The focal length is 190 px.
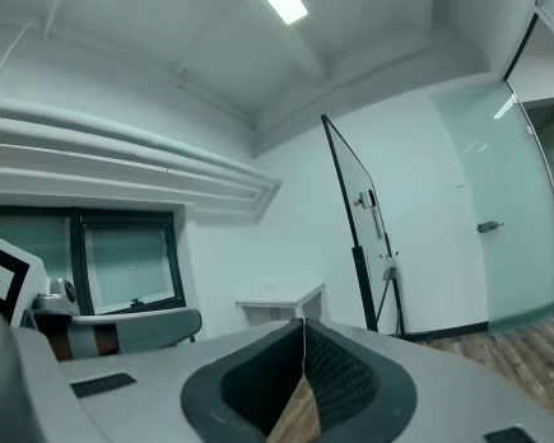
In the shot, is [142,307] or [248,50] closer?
[142,307]

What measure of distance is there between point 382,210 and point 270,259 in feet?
4.93

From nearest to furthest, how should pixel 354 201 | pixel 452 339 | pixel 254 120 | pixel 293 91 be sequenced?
1. pixel 354 201
2. pixel 452 339
3. pixel 293 91
4. pixel 254 120

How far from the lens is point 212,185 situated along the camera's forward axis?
2133 mm

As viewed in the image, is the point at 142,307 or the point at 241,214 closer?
the point at 142,307

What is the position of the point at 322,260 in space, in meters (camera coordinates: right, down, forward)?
(0.506, 0.436, 2.069)

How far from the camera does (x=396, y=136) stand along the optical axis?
1600 mm

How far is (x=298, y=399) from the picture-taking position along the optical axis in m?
1.25

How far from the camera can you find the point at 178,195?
182.9cm

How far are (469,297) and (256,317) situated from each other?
2269mm

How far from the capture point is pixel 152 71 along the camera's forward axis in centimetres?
159.5

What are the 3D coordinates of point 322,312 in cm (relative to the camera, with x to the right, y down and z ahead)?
(50.9, 105.1, 203.4)

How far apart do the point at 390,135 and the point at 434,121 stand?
0.47m

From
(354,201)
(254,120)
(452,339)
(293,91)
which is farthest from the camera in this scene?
(254,120)

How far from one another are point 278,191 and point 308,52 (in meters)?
1.71

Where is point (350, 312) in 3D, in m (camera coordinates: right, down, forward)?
(0.779, 0.990, 1.851)

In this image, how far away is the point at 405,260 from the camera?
1.56 metres

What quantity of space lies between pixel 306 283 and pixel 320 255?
394mm

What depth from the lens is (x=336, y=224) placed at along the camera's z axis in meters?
1.98

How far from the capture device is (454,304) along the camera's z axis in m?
1.25

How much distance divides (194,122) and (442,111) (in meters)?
2.60

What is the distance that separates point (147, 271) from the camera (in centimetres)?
167.2

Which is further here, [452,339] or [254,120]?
[254,120]
